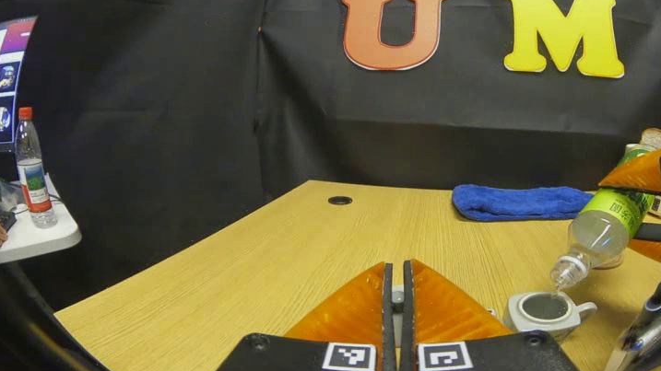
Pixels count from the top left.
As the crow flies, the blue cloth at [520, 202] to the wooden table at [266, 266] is 49.9 cm.
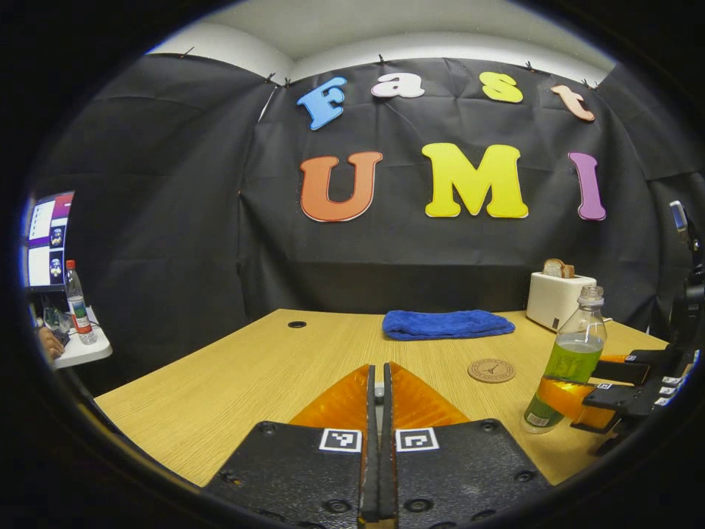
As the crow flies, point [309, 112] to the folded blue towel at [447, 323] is 111.8 cm.
